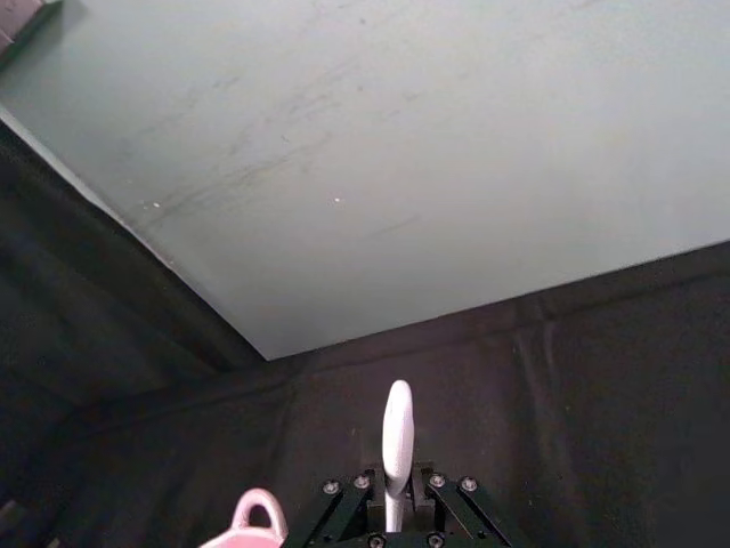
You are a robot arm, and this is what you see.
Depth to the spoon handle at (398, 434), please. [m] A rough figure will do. 0.15
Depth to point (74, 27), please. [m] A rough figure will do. 0.64
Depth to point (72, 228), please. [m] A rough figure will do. 0.81
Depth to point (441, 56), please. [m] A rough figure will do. 0.58
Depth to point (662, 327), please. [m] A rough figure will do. 0.33
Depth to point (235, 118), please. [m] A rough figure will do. 0.69
